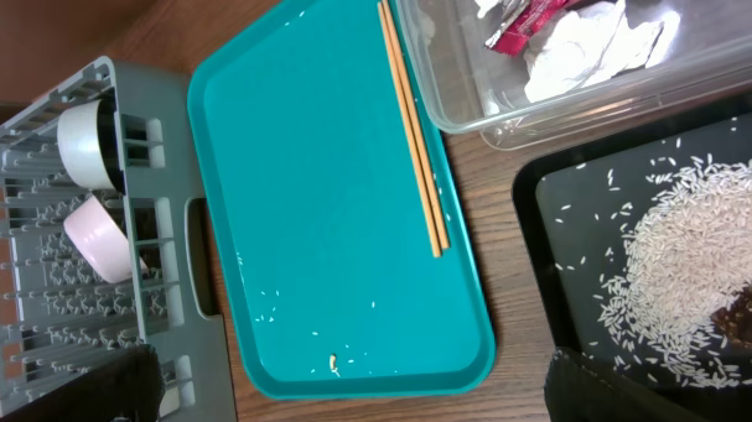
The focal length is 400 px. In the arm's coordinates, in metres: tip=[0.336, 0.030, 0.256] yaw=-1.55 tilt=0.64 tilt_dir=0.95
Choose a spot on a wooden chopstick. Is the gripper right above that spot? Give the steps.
Wooden chopstick: pixel (395, 56)
Where the gripper would land: (523, 248)
Offset right in the image ≈ -0.113 m
Offset up in the image ≈ 0.168 m
Image right, in the arm's axes = (cos(yaw), sin(yaw)) = (cos(-1.55), sin(-1.55)) = (0.021, -1.000)
Image up, in the arm's axes = (-sin(yaw), cos(yaw)) = (1.000, 0.021)
Move = offset right · image right + offset up · image up = -0.113 · (0.021, -1.000) + 0.168 · (1.000, 0.021) = (0.166, 0.117) m
Goal = tip + move = (0.336, 0.030) + (0.166, 0.117) = (0.502, 0.147) m
Length of the move = √(0.166² + 0.117²) = 0.203 m
Lined up (within 0.02 m)? 0.203 ≥ 0.02, so no
